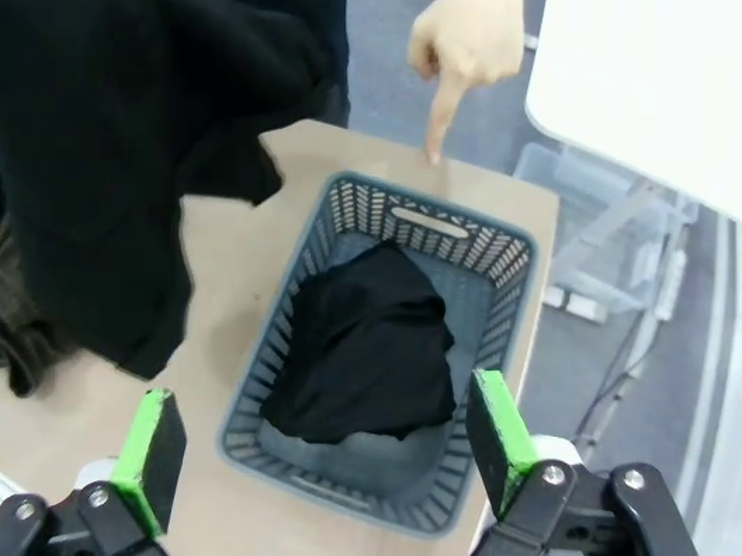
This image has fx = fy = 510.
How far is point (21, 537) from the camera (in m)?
0.073
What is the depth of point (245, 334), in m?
0.582
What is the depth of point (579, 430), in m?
1.386
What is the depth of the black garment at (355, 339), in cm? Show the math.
True size ≈ 16.3 cm
Edge pixels: (354, 258), (358, 432)
Size in pixels = √((358 − 354)² + (432 − 258)²) = 174 px
Distance from the camera = focal length × true size / size in pixels = 510 × 16.3 / 174 = 47.8 cm
